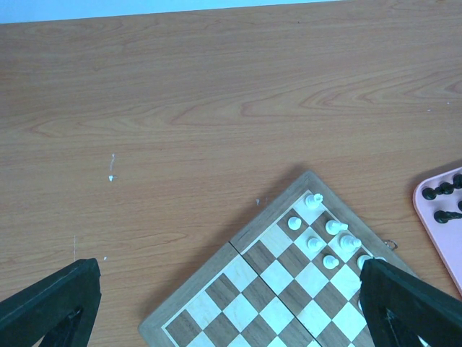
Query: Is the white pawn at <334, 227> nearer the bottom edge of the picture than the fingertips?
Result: no
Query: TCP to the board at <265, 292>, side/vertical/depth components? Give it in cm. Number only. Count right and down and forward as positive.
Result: (+4.2, +19.2, +17.0)
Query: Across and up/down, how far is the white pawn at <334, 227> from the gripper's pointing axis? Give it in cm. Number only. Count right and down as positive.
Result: (+12.8, +13.2)
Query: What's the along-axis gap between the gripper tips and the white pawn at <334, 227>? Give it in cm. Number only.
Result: 21.6
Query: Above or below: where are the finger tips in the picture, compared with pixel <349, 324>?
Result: above
